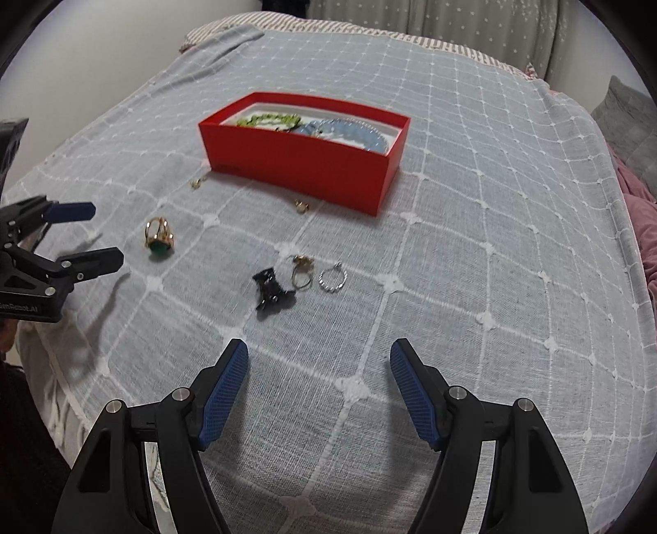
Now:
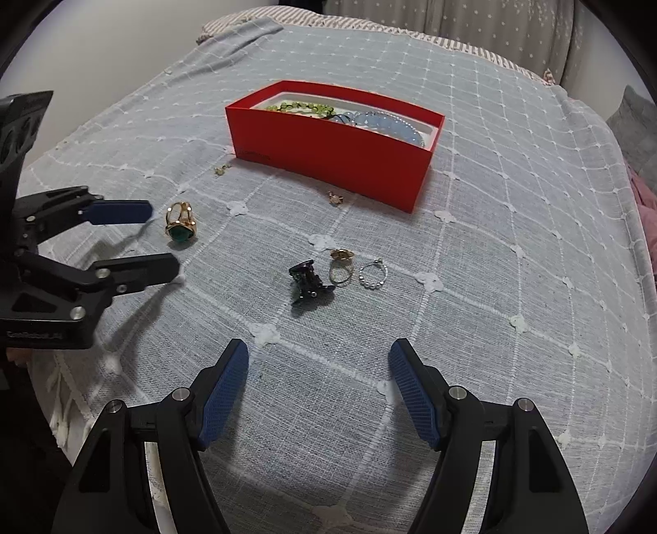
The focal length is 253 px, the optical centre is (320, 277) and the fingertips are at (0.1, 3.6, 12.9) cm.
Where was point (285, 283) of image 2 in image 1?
[251, 290]
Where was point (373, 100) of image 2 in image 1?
[341, 107]
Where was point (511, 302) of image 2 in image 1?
[477, 299]
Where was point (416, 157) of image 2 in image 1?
[376, 163]
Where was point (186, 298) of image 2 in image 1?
[164, 305]
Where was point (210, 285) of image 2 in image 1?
[185, 293]
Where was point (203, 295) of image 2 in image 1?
[178, 302]
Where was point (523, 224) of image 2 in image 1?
[496, 221]
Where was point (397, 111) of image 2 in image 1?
[365, 116]
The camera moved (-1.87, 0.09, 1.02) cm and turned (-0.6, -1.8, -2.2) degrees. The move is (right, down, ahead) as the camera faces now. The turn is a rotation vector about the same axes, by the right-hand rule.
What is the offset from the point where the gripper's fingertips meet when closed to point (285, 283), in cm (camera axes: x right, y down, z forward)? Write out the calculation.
In image 1: (251, 290)
Lens distortion: small
With the camera's turn undone = (251, 290) rotated by (0.6, 1.8, 2.2) degrees = (259, 285)
Disparity in x = 259 - 285 = -26 px
Pixels from centre = 259 - 320 = -61 px
Depth = (focal length * move right - pixels from centre * move ahead) / disparity = (253 * (-1.87) - (-61) * 1.02) / (-26) = (-473.11 - (-62.22)) / (-26) = -410.89 / (-26) = 15.8 cm
Right of the camera = (x - centre x) * depth / focal length = (285 - 320) * 15.8 / 253 = -2.2 cm
Down from the camera = (y - centre y) * depth / focal length = (283 - 277) * 15.8 / 253 = 0.4 cm
Offset = (right, down, depth) - fingertips = (-2.2, 0.4, 15.8) - (0.1, 3.6, 12.9) = (-2.3, -3.2, 2.9) cm
Between the fingers? no
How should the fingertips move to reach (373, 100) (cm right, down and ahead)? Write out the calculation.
In image 1: (341, 107)
Lens distortion: too large to triangulate
Depth ≈ 20.4 cm
Right of the camera ≈ 5.2 cm
Down from the camera ≈ -17.7 cm
Offset = (right, down, depth) - fingertips = (5.2, -17.7, 20.4) - (0.1, 3.6, 12.9) = (5.1, -21.3, 7.5) cm
Between the fingers? no
